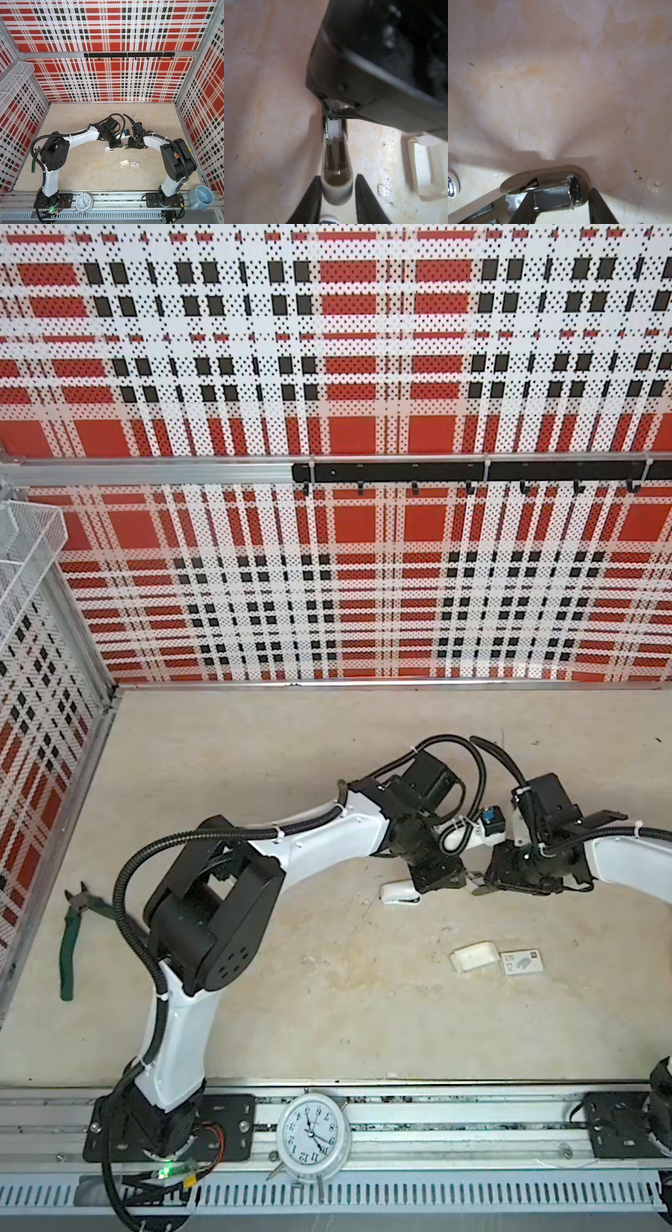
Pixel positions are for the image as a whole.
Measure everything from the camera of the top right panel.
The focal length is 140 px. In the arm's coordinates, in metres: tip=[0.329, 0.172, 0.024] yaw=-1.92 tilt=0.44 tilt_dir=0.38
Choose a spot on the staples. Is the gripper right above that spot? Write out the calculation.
Staples: at (552, 197)
Where the gripper would land: (559, 198)
Offset right in the image ≈ -0.003 m
Offset up in the image ≈ 0.002 m
Image right, in the arm's axes = (cos(yaw), sin(yaw)) = (cos(-1.92), sin(-1.92)) = (-0.342, -0.940)
Image up, in the arm's axes = (-sin(yaw), cos(yaw)) = (0.940, -0.342)
Move = offset right * image right + offset up * image up = -0.003 * (-0.342, -0.940) + 0.002 * (0.940, -0.342) = (0.003, 0.002) m
New position = tip + move = (0.329, 0.172) + (0.003, 0.002) = (0.332, 0.174) m
Length of the move = sqrt(0.003^2 + 0.002^2) = 0.004 m
Lined up (within 0.02 m)? 0.004 < 0.02, so yes
